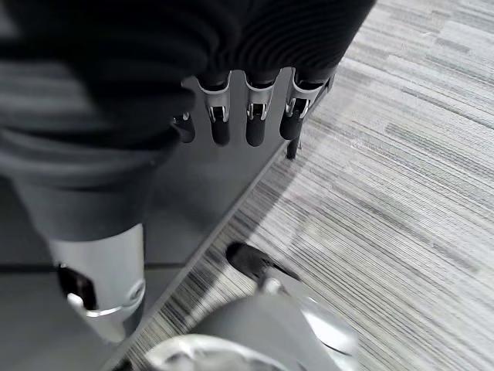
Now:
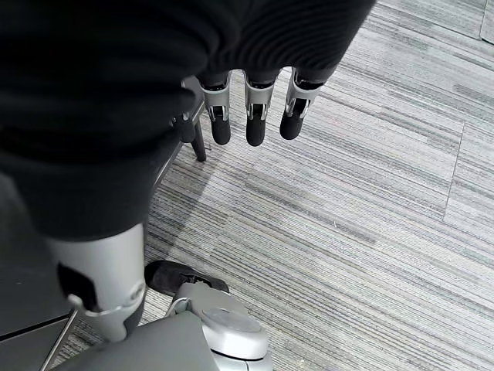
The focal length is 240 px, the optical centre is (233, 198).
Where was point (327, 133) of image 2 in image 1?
[435, 143]
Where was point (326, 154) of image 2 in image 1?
[430, 166]
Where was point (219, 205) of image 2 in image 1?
[302, 203]
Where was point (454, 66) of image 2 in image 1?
out of view
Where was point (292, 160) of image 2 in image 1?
[388, 168]
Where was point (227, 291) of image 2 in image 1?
[300, 285]
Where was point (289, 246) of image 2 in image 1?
[373, 257]
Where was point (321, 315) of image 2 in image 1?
[398, 335]
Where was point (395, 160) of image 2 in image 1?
out of view
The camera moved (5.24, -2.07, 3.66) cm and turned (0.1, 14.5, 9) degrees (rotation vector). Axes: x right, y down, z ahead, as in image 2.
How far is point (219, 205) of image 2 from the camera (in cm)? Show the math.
In image 1: (302, 203)
Lens distortion: small
Without the rotation = (302, 203) rotated by (-0.1, -14.5, -9) degrees = (240, 197)
Shift in x = 240 − 219 = 21 px
Pixels from centre = 240 − 233 = 7 px
Depth = (focal length × move right − pixels from centre × move ahead) / shift = (240 × 5.24 − 7 × 3.66) / 21 = (1257.6 − 25.62) / 21 = 1231.98 / 21 = 58.7 cm
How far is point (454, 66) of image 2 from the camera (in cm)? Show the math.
In image 1: out of view, so can't triangulate
Estimated depth ≈ 66.0 cm
